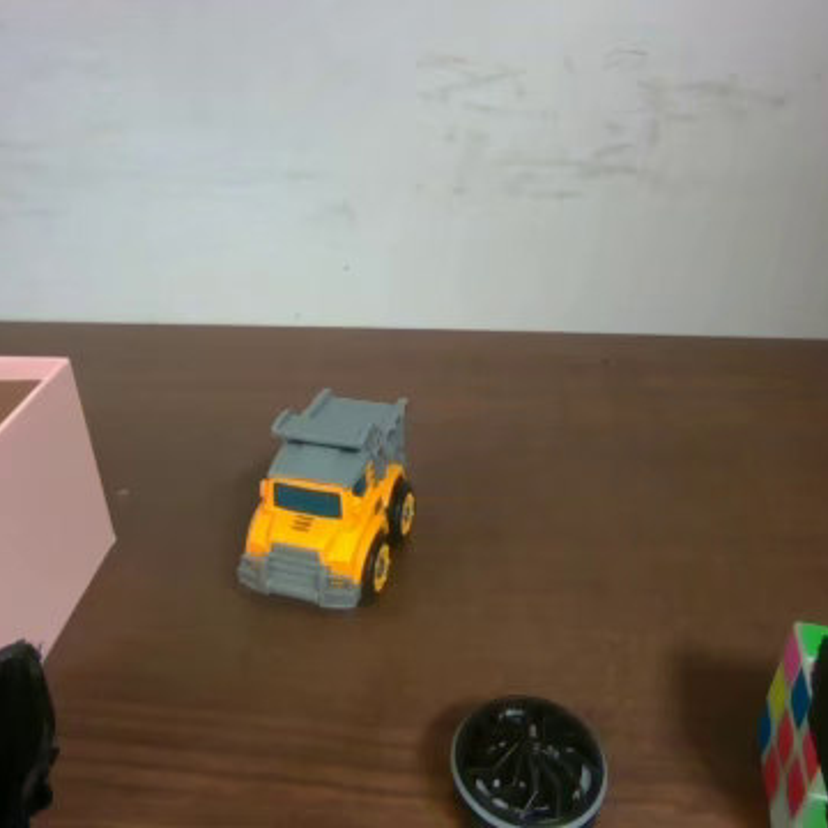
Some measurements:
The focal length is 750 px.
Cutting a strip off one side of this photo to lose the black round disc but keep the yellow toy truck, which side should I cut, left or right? right
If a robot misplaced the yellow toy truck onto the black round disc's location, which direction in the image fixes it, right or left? left
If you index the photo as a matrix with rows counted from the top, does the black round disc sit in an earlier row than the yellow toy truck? no
